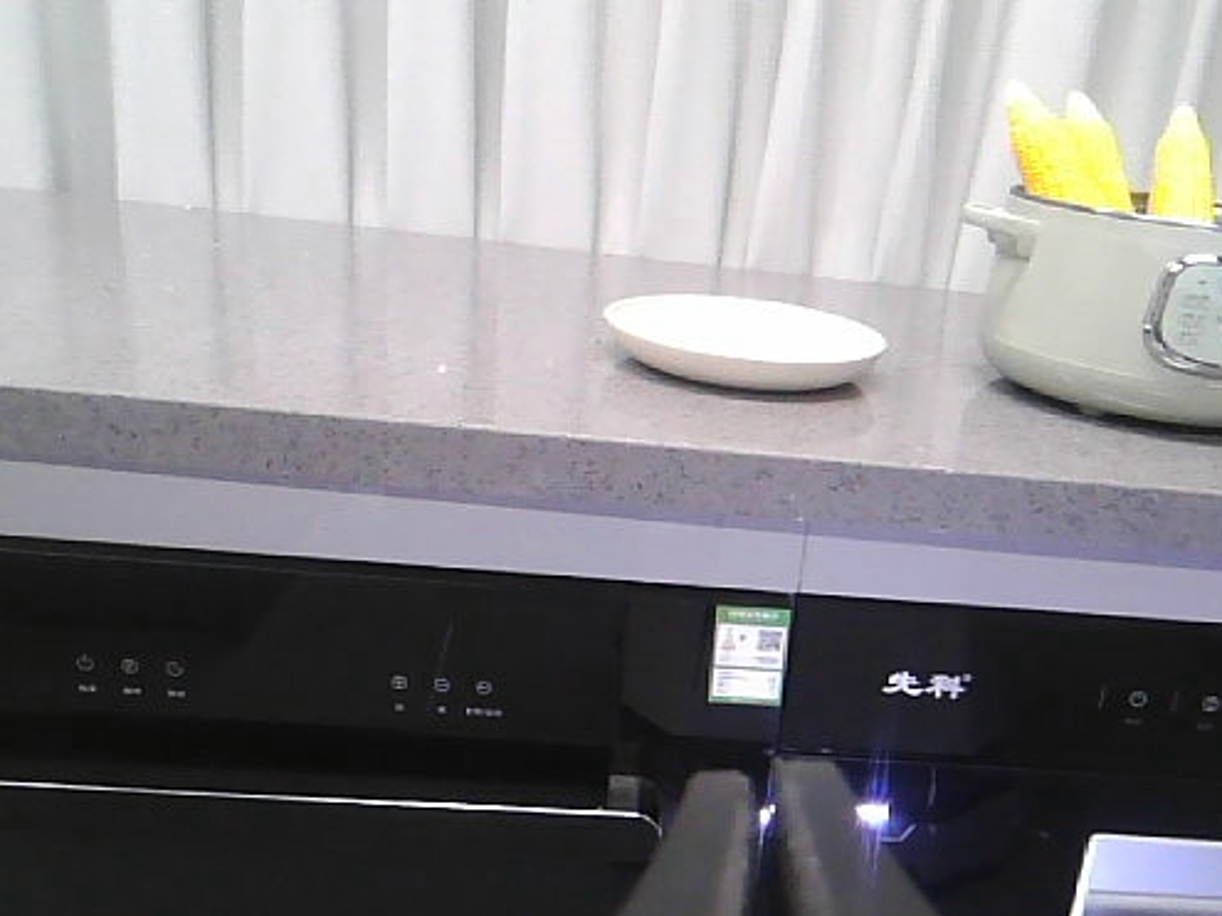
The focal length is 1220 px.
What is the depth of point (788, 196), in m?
1.277
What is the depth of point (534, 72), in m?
1.224
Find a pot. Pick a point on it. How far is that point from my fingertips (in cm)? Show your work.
Where the fingertips would meet: pixel (763, 847), depth: about 12.0 cm
Pot: pixel (1131, 314), depth: about 76.2 cm
Forward = object depth - fingertip depth = 76.2 - 12.0 = 64.2 cm
Right of the fingertips: about 22.9 cm
Down from the fingertips: about -17.1 cm
Total distance = sqrt(forward^2 + right^2 + down^2) = sqrt(64.2^2 + 22.9^2 + (-17.1)^2) = 70.3 cm
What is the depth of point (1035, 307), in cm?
80.6
